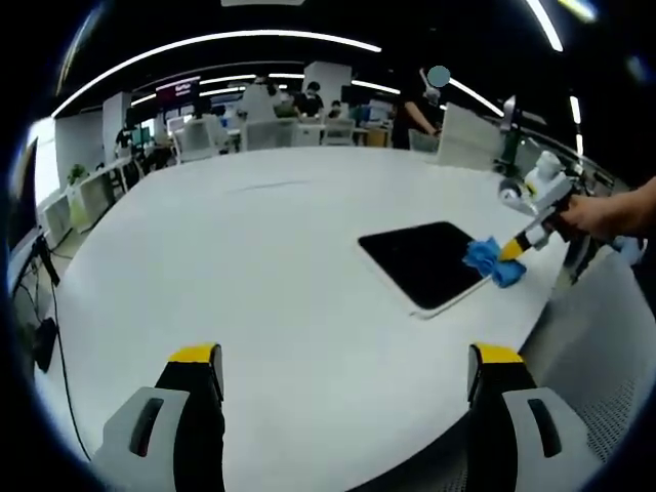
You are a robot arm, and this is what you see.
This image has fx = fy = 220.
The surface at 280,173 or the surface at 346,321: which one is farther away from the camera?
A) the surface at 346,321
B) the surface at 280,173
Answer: B
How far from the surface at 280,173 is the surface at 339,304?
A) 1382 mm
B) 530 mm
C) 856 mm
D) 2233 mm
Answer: B
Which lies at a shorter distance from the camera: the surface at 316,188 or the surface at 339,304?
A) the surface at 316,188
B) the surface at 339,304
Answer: B
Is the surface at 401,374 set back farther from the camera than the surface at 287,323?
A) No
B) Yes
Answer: A
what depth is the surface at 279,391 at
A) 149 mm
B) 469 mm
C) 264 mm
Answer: A
